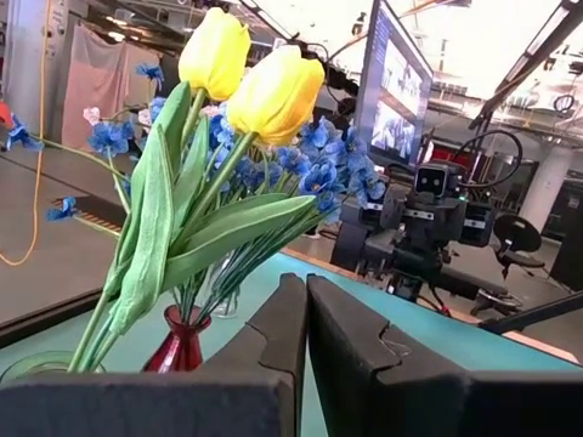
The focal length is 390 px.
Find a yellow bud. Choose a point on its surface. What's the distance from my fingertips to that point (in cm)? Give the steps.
Where the fingertips would meet: at (308, 290), depth ≈ 11.0 cm
Yellow bud: at (272, 101), depth ≈ 17.2 cm
Forward = object depth − fingertip depth = 17.2 − 11.0 = 6.2 cm
Right of the fingertips ≈ -1.0 cm
Down from the fingertips ≈ -7.2 cm
Total distance = √(forward² + right² + down²) = √(6.2² + (-1.0)² + (-7.2)²) = 9.6 cm
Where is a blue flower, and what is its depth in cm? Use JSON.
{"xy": [18, 134], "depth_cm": 29.3}
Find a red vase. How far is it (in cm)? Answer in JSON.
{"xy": [177, 357], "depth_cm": 35.2}
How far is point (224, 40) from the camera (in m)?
0.203
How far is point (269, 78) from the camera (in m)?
0.173
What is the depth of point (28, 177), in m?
3.873
